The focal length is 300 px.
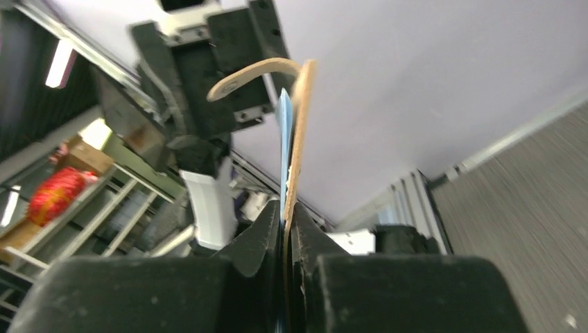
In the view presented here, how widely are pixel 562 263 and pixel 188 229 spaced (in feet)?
2.051

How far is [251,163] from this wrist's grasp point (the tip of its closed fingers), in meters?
0.662

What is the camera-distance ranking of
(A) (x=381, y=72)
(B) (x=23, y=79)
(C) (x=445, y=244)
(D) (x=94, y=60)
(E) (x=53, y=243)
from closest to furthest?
(C) (x=445, y=244), (A) (x=381, y=72), (D) (x=94, y=60), (B) (x=23, y=79), (E) (x=53, y=243)

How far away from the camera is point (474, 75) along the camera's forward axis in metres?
0.591

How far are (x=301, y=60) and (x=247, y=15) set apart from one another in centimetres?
38.7

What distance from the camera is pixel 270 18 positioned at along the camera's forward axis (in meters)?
0.243

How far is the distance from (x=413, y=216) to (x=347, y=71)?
342 mm

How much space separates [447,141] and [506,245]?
290 millimetres

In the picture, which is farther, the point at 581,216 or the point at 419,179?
the point at 419,179

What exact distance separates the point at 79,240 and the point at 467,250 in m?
3.898

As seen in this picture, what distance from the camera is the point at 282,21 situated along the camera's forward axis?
1.909 feet

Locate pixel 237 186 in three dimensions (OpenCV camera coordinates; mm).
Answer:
(-144, 44, 819)

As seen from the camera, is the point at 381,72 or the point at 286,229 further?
the point at 381,72

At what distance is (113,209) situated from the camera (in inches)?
145.69

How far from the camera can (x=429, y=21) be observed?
546 mm

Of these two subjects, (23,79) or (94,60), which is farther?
(23,79)

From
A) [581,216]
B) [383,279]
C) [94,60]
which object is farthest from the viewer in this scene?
[94,60]

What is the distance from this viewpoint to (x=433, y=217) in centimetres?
60.6

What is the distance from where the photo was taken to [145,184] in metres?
4.003

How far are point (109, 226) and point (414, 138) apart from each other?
12.830 feet

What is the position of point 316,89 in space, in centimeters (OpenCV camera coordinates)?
(5.7, -17.6, 65.7)

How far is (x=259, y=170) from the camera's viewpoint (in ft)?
2.629

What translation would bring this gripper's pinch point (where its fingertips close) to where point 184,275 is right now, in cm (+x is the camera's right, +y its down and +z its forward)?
(-0.9, -0.6, -11.6)

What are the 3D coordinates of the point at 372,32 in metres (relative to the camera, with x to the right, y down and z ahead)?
(0.158, -0.263, 0.573)

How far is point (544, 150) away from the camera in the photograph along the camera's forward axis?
50.6cm

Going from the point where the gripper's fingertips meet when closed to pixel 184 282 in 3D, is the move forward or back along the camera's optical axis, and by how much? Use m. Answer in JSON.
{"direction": "back", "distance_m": 0.117}

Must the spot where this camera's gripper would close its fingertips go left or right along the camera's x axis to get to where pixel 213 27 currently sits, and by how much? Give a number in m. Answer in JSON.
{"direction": "left", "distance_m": 0.060}
